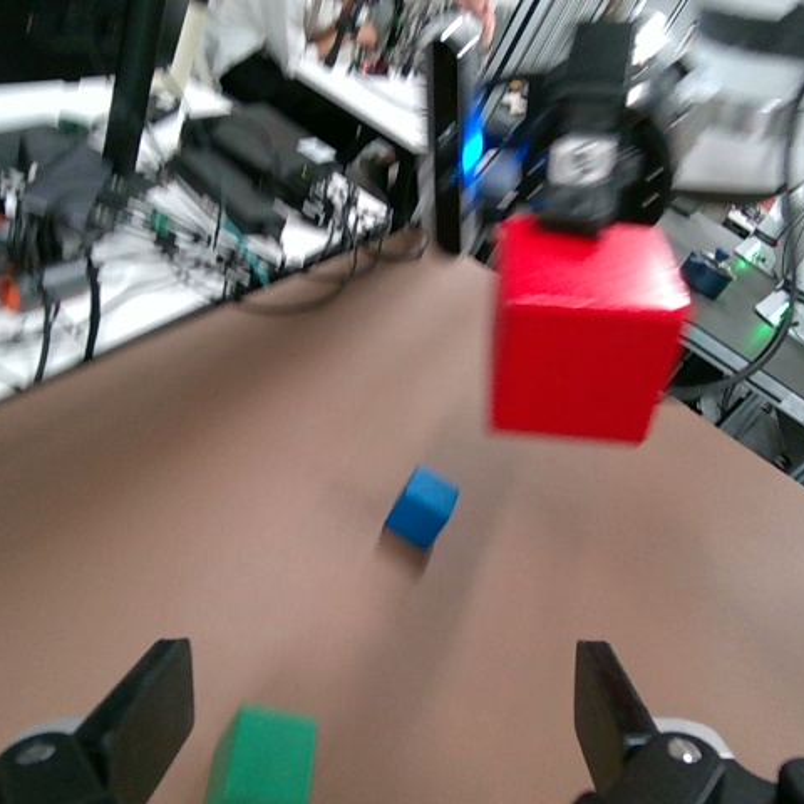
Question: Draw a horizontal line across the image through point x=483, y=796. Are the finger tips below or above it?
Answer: above

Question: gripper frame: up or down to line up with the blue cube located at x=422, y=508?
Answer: down

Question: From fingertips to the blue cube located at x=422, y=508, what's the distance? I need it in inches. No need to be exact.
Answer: 18

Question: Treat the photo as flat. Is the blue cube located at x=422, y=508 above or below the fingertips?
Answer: above

